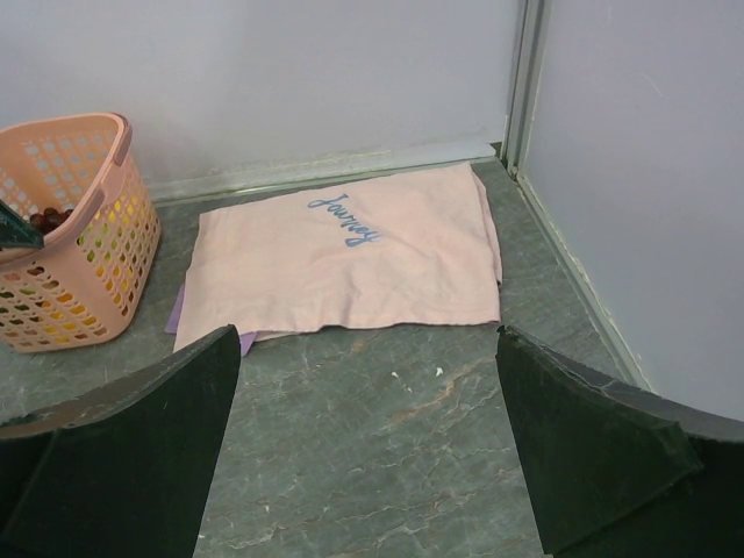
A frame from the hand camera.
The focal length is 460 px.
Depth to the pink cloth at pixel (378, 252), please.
approx. 0.591 m
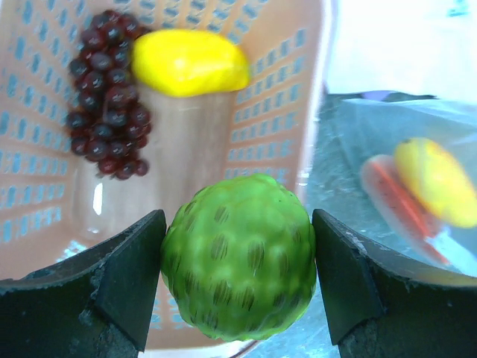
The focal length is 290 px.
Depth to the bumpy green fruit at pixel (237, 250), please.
approx. 0.106 m
